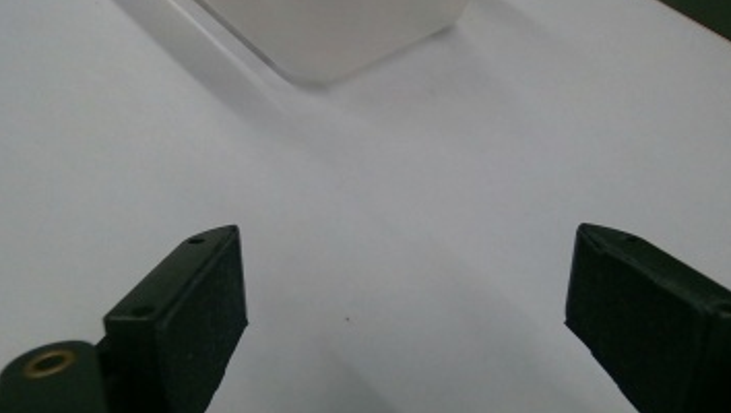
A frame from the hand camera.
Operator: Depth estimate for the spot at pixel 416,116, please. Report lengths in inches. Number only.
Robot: 9
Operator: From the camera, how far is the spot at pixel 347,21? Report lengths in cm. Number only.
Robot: 19
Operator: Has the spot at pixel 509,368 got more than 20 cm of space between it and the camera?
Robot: no
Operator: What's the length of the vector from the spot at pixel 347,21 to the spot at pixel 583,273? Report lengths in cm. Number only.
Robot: 15
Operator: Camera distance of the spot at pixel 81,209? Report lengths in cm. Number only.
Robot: 16
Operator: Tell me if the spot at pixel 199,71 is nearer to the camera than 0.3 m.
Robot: yes
